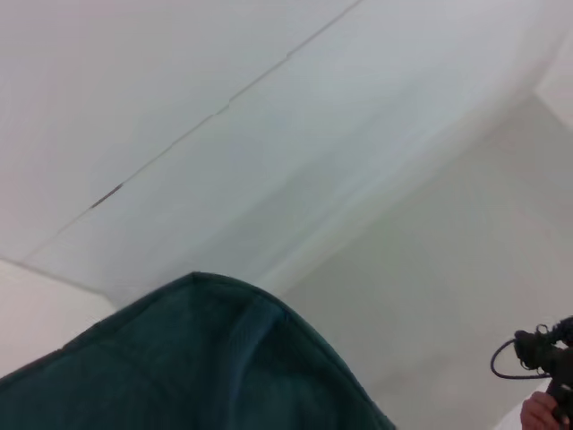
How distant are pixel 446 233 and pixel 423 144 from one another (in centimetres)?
34.7

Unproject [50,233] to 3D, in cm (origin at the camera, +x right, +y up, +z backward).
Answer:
(-24.8, -1.7, -59.4)

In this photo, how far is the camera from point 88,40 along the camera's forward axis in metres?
0.42

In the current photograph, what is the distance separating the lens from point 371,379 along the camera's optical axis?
1.40 m

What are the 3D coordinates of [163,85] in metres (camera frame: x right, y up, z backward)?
(-0.110, 0.124, -0.516)

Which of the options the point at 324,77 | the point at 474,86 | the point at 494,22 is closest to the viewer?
the point at 324,77

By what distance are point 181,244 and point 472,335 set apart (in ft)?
2.94

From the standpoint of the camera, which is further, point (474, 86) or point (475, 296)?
point (475, 296)

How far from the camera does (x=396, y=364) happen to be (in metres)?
1.40

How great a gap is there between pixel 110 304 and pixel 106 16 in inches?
19.97

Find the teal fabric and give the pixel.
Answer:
(206, 359)

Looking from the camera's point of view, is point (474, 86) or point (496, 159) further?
point (496, 159)

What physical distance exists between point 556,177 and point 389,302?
1.788 feet

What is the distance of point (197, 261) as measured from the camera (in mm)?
918

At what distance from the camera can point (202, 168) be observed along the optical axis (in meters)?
0.69

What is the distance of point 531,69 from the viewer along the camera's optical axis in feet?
4.12

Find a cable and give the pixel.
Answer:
(492,359)

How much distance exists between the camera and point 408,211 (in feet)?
4.80

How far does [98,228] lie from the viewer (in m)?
0.65
